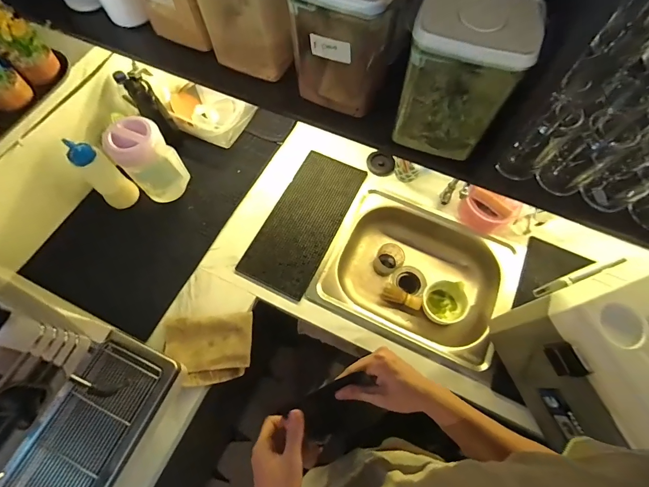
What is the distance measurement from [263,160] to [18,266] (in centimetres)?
68.3

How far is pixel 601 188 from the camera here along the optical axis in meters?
0.509

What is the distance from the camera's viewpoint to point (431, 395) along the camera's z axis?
0.469 meters

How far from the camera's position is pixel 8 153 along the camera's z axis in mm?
731

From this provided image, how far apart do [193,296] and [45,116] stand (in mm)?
530

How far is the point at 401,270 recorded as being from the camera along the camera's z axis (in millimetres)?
1018

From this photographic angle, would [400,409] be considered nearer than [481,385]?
Yes

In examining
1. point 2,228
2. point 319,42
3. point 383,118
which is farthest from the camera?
point 2,228

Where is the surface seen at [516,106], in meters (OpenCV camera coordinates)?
(0.248, -0.178, 0.429)

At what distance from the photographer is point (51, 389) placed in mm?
408

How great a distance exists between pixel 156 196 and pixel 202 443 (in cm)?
114.7

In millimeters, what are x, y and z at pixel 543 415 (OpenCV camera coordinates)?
(445, 349, 675)

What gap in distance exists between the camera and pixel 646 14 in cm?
49.3

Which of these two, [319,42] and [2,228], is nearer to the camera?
[319,42]

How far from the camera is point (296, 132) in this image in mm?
1070

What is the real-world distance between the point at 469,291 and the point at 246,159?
2.516 ft

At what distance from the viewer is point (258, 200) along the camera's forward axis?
0.972 m

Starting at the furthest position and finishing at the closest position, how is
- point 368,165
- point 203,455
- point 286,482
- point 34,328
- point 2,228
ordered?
1. point 203,455
2. point 368,165
3. point 2,228
4. point 286,482
5. point 34,328

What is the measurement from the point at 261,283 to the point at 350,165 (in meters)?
0.453

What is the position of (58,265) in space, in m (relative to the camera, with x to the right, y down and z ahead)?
(-0.700, 0.057, 0.875)

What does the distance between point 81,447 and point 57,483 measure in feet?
0.190

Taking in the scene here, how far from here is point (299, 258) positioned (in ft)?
2.982

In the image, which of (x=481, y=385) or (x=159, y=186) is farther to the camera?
(x=159, y=186)
